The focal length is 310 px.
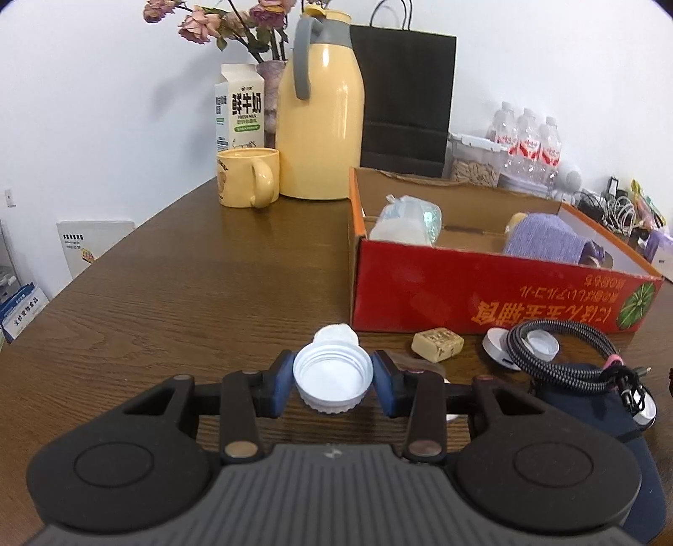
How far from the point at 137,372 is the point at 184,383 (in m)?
0.117

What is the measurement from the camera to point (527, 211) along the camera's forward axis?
387 mm

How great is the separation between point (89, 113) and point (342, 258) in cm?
92.9

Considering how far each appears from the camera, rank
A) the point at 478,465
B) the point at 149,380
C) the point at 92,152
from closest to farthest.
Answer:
the point at 478,465
the point at 149,380
the point at 92,152

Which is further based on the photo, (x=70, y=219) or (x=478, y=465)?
(x=70, y=219)

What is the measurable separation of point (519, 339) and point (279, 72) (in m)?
0.553

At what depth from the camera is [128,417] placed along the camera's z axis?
6.2 centimetres

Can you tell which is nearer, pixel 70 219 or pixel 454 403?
pixel 454 403

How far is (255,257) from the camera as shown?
311 mm

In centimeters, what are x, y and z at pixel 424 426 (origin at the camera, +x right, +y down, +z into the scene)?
(2.2, 3.6, 6.9)

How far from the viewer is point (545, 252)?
0.252 m

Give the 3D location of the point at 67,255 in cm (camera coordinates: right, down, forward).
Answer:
(-101.9, -9.6, 87.7)

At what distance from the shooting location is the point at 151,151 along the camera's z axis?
0.689 m

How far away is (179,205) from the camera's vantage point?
1.468 feet

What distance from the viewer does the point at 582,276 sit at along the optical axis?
7.25 inches

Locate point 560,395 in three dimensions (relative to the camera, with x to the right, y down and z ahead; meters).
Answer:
(0.130, 0.066, 0.138)

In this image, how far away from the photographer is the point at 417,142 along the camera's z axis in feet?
1.787

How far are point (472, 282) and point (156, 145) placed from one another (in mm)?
828

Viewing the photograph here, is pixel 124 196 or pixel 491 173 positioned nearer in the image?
pixel 491 173

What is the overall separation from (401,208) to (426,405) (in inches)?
7.87

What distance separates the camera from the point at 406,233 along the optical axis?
21.7 centimetres

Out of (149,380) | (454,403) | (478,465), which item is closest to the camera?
(478,465)

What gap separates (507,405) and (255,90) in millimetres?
579
